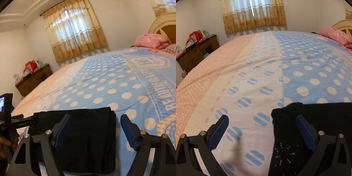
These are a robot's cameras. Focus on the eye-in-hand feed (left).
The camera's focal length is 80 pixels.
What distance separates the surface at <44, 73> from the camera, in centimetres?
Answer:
220.4 cm.
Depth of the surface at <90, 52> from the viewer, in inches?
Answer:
84.7 in.
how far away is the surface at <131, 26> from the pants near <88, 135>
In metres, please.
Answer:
2.489 m.
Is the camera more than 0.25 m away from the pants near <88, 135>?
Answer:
No.
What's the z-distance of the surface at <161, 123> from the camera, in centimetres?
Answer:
11.2 cm.
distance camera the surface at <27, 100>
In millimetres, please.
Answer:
531 mm.
